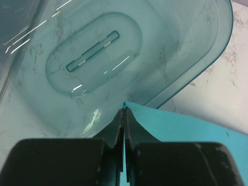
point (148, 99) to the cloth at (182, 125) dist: 73 millimeters
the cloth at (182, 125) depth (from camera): 257 millimeters
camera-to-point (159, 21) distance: 269 millimeters
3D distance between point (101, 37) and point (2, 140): 242 millimeters
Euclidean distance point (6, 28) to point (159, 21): 251 millimeters
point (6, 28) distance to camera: 238 millimeters
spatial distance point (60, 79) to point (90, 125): 93 millimeters
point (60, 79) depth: 258 millimeters
